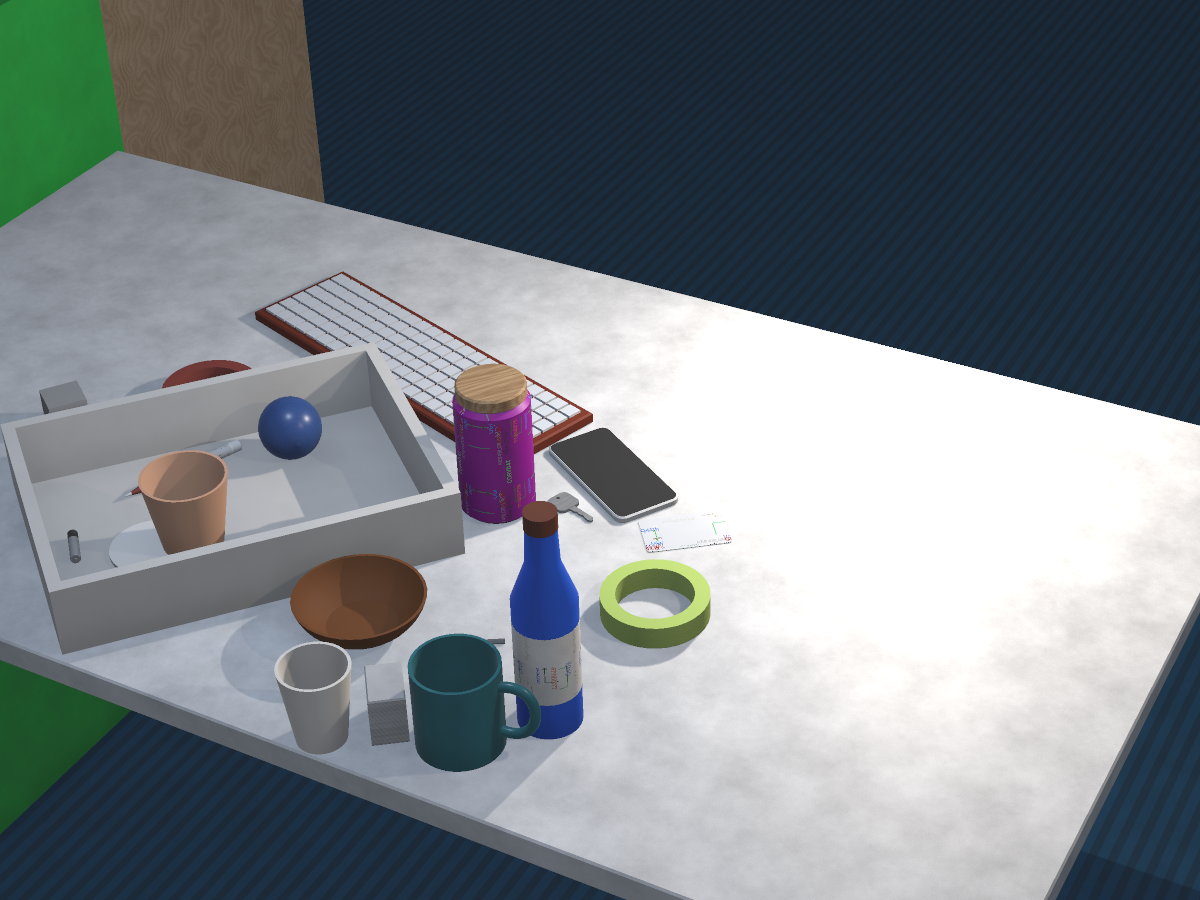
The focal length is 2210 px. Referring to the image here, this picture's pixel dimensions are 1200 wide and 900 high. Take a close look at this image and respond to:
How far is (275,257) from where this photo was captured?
105.80 inches

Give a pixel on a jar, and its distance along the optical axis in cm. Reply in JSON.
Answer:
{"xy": [494, 443], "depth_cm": 216.8}

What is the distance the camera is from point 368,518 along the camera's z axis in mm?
2126

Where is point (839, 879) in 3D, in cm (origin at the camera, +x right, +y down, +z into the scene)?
(19.7, 35.4, 181.9)

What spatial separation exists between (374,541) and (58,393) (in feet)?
1.497

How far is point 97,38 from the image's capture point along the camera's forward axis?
9.308ft

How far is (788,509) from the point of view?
2240mm

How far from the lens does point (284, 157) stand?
4115 mm

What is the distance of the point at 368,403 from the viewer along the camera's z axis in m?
2.405

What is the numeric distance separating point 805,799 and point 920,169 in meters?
2.925

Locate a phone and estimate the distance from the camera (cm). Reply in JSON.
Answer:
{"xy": [613, 475], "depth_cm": 228.2}

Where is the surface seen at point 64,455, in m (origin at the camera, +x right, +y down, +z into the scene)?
(-0.559, 0.006, 2.301)

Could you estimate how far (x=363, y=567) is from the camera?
2135mm

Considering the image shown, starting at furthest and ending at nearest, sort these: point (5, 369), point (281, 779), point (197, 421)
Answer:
point (281, 779) → point (5, 369) → point (197, 421)

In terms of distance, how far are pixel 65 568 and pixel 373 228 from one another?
0.724 m

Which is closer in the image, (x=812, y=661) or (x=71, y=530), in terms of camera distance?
(x=812, y=661)

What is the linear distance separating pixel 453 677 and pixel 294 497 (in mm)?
382

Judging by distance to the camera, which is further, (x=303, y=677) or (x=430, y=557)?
(x=430, y=557)

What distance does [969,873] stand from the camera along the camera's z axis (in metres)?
1.821
